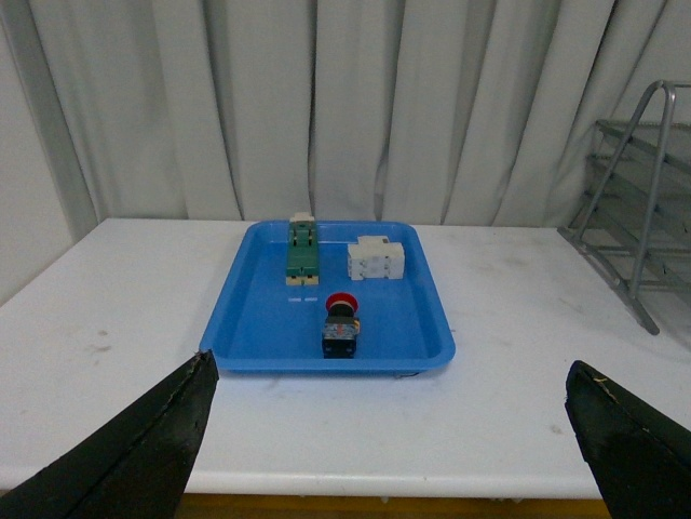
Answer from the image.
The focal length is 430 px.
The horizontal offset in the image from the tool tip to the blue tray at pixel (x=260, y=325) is 4.3 inches to the left.
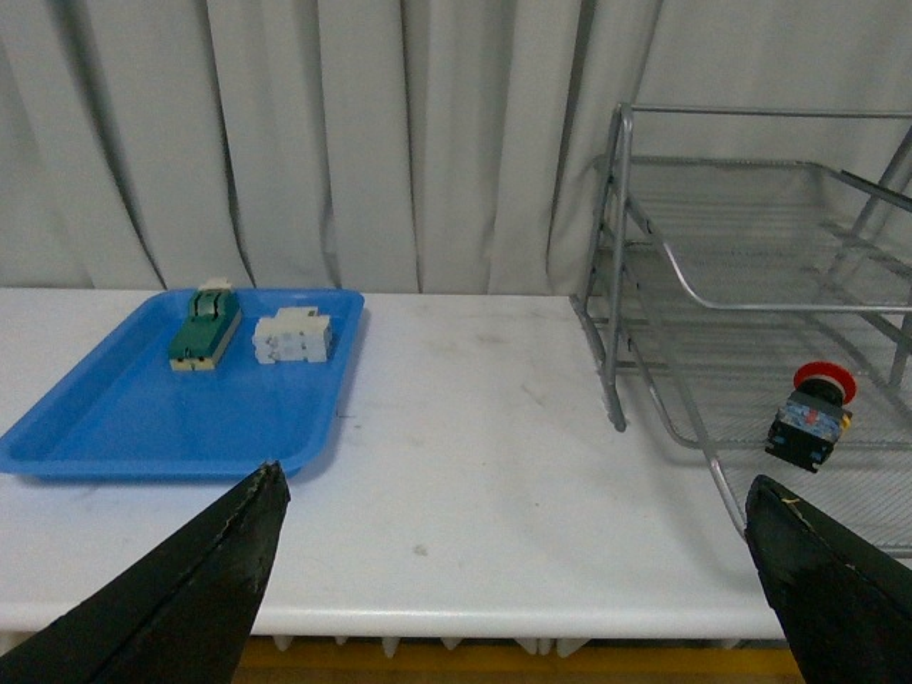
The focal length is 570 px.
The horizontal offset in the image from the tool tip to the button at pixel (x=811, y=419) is 8.5 inches to the right.
